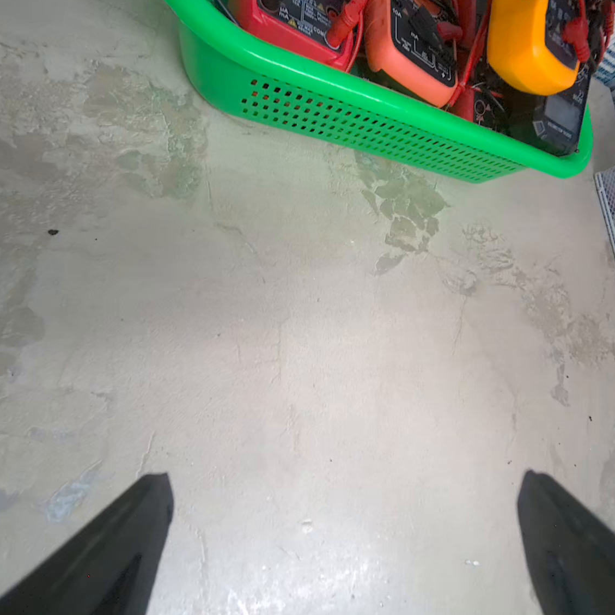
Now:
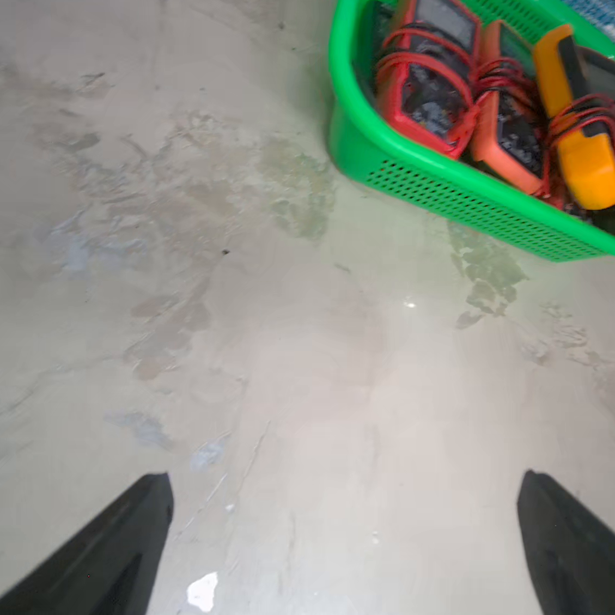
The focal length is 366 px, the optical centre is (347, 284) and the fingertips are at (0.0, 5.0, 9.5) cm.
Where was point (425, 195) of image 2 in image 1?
[318, 123]
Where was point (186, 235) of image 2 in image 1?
out of view
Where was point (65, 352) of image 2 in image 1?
out of view
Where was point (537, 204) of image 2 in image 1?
[449, 118]
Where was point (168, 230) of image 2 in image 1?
out of view
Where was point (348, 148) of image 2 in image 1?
[208, 70]
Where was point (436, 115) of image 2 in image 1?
[310, 11]
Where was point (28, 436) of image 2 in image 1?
out of view
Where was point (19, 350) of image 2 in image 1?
out of view
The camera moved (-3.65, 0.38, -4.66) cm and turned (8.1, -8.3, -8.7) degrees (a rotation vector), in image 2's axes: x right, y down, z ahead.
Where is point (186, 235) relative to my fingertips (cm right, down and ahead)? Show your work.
Match in image 1: out of view, so can't triangulate
Depth ≈ 26.1 cm
Right of the camera ≈ -11.5 cm
Down from the camera ≈ -3.3 cm
From the fingertips = (right, down, depth) - fingertips = (-11.5, -3.3, 26.1) - (0.0, 5.0, 9.5) = (-11.5, -8.3, 16.6) cm
Would the fingertips close on that exact spot? no
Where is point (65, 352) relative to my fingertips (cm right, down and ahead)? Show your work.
Match in image 1: out of view, so can't triangulate
Depth ≈ 21.4 cm
Right of the camera ≈ -16.5 cm
Down from the camera ≈ 3.7 cm
From the fingertips = (right, down, depth) - fingertips = (-16.5, 3.7, 21.4) - (0.0, 5.0, 9.5) = (-16.5, -1.3, 11.9) cm
Would the fingertips close on that exact spot? no
